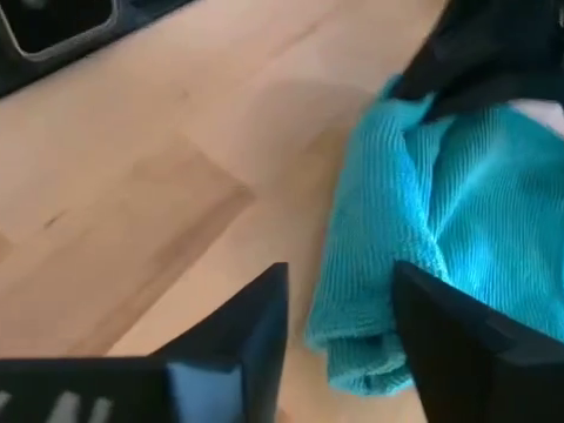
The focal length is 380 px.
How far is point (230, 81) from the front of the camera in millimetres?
175

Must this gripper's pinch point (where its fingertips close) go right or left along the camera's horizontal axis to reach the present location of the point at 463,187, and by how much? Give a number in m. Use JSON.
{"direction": "right", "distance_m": 0.059}

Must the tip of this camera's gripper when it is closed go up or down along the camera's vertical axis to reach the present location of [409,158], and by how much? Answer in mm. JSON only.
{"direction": "up", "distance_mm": 39}

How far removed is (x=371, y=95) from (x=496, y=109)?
0.198ft

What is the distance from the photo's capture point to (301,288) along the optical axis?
0.455 feet

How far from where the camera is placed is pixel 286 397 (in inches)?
4.75

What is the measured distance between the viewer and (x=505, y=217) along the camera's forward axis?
0.512ft

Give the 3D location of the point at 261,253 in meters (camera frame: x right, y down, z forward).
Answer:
(-0.007, 0.015, 0.141)

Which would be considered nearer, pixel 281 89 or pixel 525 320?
pixel 525 320

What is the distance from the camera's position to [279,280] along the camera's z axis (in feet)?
0.29

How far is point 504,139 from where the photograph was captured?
164 mm

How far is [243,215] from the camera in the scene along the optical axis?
0.15m

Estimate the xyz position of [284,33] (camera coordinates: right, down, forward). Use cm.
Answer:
(0.2, -9.4, 20.0)

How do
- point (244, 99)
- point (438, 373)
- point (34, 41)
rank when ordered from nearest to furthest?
point (438, 373) < point (34, 41) < point (244, 99)

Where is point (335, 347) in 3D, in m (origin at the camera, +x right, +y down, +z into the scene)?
(0.016, 0.040, 0.111)

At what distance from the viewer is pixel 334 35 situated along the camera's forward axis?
210 mm

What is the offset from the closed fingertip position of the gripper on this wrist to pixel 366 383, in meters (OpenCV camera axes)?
(0.008, 0.033, 0.005)

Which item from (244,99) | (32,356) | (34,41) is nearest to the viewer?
(32,356)

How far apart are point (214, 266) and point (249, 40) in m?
0.12

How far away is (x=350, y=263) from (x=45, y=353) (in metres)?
0.09

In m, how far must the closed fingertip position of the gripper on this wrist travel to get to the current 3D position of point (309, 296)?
0.03

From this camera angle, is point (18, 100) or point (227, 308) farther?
point (18, 100)

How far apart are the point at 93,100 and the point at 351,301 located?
0.410 ft

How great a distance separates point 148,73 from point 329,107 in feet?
0.27

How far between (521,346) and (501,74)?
0.432 ft

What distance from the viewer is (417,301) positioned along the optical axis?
0.08 m

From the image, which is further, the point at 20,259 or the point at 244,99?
the point at 244,99
